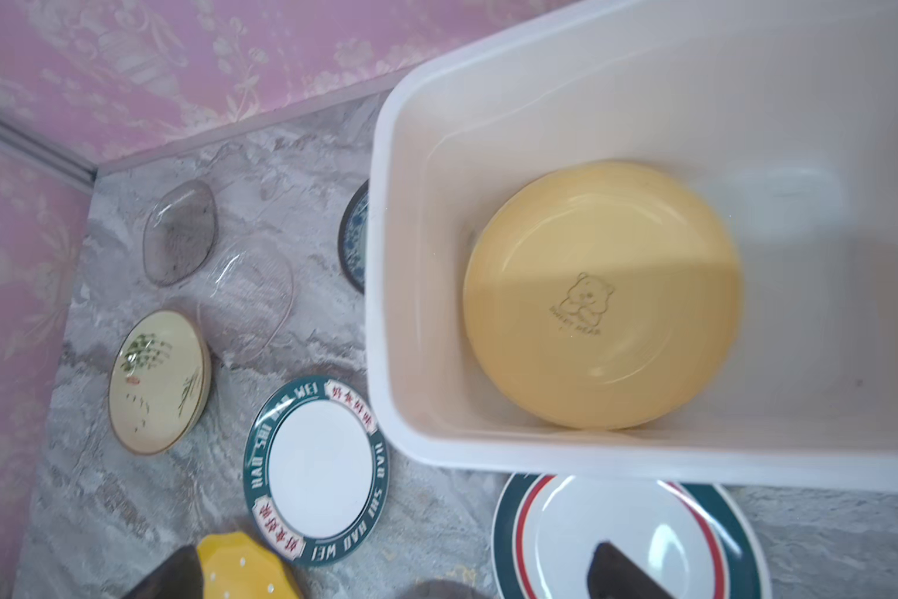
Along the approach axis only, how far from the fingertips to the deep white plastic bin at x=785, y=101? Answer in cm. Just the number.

23.3

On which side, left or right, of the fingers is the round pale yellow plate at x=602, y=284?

right

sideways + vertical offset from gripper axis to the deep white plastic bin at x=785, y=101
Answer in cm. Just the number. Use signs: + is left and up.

(-26.1, 10.4)

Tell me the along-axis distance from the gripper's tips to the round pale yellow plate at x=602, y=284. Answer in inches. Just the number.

9.8

